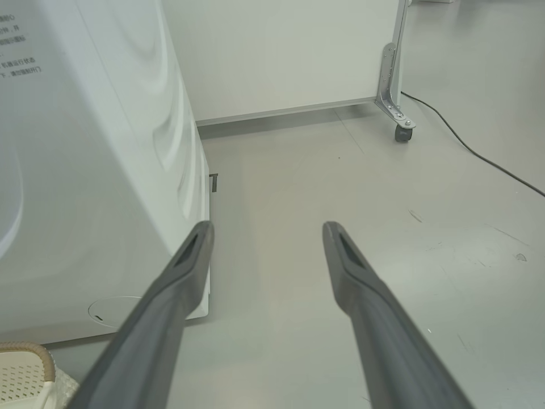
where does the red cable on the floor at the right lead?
The cable is black, not red; it runs from by the white board's stand out past the right edge.
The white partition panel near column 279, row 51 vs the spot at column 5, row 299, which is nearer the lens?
The spot at column 5, row 299.
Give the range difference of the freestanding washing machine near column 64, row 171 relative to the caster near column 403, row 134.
Approximately -56.9 centimetres.
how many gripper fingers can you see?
Two gripper fingers are visible.
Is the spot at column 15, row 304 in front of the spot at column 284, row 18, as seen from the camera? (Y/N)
Y.
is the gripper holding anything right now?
No, there's nothing between the fingers.
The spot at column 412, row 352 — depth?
Approximately 6.1 centimetres.
